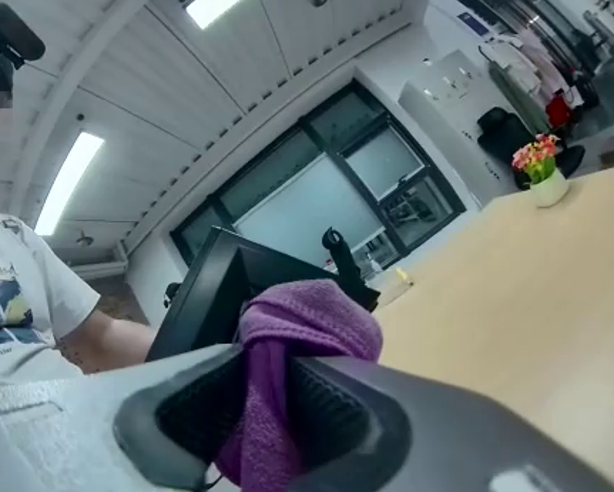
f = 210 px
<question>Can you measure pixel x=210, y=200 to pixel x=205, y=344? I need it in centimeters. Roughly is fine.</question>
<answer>Just about 304 cm.</answer>
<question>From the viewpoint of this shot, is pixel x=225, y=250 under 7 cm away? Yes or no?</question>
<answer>No.</answer>
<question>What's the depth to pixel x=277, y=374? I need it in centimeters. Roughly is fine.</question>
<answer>The depth is 9 cm.</answer>
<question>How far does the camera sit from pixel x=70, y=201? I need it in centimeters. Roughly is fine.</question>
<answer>It's 138 cm away.</answer>
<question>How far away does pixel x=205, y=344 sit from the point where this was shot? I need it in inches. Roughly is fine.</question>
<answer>It's about 4 in away.</answer>
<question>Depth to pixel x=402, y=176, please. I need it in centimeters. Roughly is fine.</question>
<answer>249 cm from the camera.</answer>
